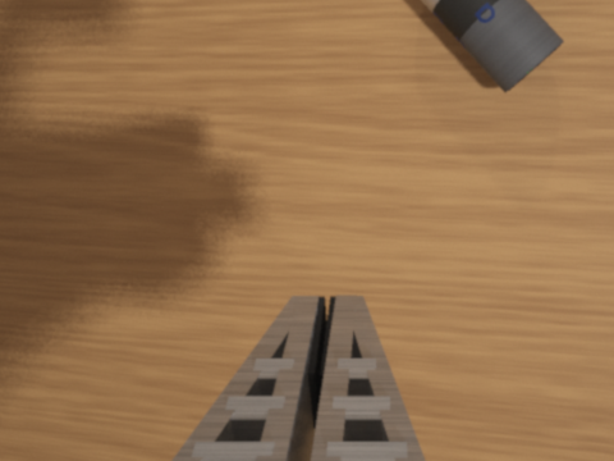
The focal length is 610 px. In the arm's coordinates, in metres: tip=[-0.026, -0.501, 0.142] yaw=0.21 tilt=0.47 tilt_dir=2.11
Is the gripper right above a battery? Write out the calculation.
Battery: pixel (485, 12)
Going straight down, the gripper lands at: (428, 197)
Gap right in the picture ≈ 0.022 m
Gap up in the picture ≈ 0.065 m
Picture right, in the arm's axes = (cos(yaw), sin(yaw)) = (cos(0.21), sin(0.21)) = (0.978, 0.208)
Picture up, in the arm's axes = (-sin(yaw), cos(yaw)) = (-0.208, 0.978)
Move = gap right × picture right + gap up × picture up = 0.022 × (0.978, 0.208) + 0.065 × (-0.208, 0.978) = (0.008, 0.068) m
Target = tip + move = (-0.026, -0.501) + (0.008, 0.068) = (-0.018, -0.433) m
Distance to move = √(0.008² + 0.068²) = 0.068 m
Lined up (within 0.02 m)? 0.068 ≥ 0.02, so no
